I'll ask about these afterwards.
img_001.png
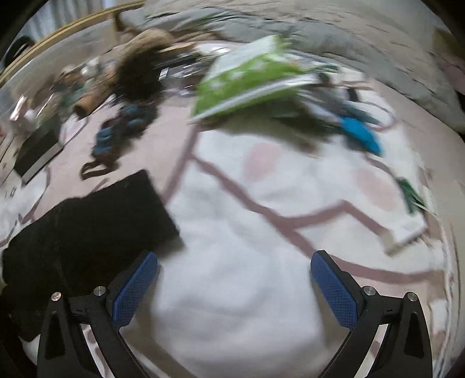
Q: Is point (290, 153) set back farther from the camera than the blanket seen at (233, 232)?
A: Yes.
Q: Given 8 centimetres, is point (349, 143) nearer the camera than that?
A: No.
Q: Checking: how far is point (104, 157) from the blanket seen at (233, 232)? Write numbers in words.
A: Seventeen centimetres.
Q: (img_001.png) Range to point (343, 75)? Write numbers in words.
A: Thirty centimetres.
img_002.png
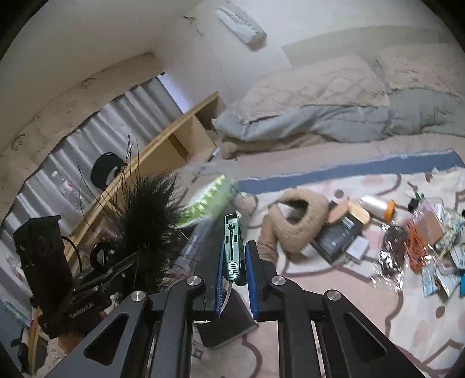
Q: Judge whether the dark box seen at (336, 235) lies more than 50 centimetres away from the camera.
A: No.
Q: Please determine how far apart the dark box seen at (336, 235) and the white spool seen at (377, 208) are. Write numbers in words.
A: Thirteen centimetres.
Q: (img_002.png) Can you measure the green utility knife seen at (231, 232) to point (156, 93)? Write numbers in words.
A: One hundred thirty-nine centimetres.
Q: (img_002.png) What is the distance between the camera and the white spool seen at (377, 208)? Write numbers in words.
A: Thirty-one centimetres.
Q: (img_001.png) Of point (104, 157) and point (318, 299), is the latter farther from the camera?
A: No.
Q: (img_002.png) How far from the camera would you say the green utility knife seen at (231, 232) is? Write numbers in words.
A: Thirteen centimetres.
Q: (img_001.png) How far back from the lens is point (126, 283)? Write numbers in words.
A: Seven centimetres.
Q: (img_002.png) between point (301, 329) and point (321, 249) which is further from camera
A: Point (321, 249).
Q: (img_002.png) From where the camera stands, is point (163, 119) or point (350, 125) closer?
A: Point (350, 125).
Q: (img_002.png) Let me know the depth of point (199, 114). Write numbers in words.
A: One hundred forty centimetres.
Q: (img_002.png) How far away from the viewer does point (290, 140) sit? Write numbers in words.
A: Seventy-six centimetres.
